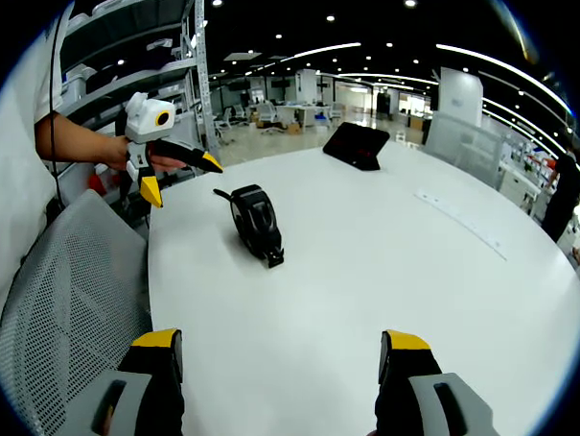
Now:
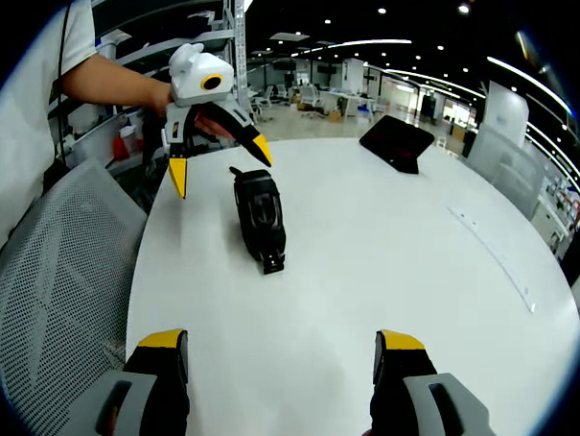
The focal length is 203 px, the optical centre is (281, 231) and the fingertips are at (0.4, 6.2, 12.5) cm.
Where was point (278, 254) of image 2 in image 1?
[278, 250]
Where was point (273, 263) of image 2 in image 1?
[275, 257]
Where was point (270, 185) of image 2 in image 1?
[263, 195]
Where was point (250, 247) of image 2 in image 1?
[252, 248]
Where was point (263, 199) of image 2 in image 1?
[261, 206]
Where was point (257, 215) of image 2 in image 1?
[257, 219]
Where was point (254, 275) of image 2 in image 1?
[260, 270]
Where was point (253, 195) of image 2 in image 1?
[252, 204]
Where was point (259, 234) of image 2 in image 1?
[260, 236]
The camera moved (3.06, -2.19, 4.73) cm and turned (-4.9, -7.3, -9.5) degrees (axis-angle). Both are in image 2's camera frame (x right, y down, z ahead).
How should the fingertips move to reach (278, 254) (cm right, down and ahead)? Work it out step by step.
Same point in image 1: (278, 250)
Lens distortion: small
With the camera's turn undone = (278, 250) rotated by (4.9, 7.3, 9.5) degrees = (302, 234)
Parallax in x = 302 - 278 = 24 px
Pixels from centre = 302 - 281 = 21 px
Depth = (focal length * move right - pixels from centre * move ahead) / parallax = (203 * 3.06 - 21 * 4.73) / 24 = (621.18 - 99.33) / 24 = 521.85 / 24 = 21.7 cm
Right of the camera = (x - centre x) * depth / focal length = (278 - 281) * 21.7 / 203 = -0.3 cm
Down from the camera = (y - centre y) * depth / focal length = (254 - 231) * 21.7 / 203 = 2.5 cm
Offset = (right, down, depth) - fingertips = (-0.3, 2.5, 21.7) - (0.4, 6.2, 12.5) = (-0.7, -3.7, 9.2) cm
Between the fingers? no
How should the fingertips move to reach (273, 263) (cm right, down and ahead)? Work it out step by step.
Same point in image 1: (275, 257)
Lens distortion: small
With the camera's turn undone = (275, 257) rotated by (4.9, 7.3, 9.5) degrees = (298, 240)
Parallax in x = 298 - 273 = 25 px
Pixels from centre = 298 - 281 = 17 px
Depth = (focal length * move right - pixels from centre * move ahead) / parallax = (203 * 3.06 - 17 * 4.73) / 25 = (621.18 - 80.41) / 25 = 540.77 / 25 = 21.6 cm
Right of the camera = (x - centre x) * depth / focal length = (273 - 281) * 21.6 / 203 = -0.9 cm
Down from the camera = (y - centre y) * depth / focal length = (263 - 231) * 21.6 / 203 = 3.4 cm
Offset = (right, down, depth) - fingertips = (-0.9, 3.4, 21.6) - (0.4, 6.2, 12.5) = (-1.3, -2.8, 9.1) cm
Between the fingers? no
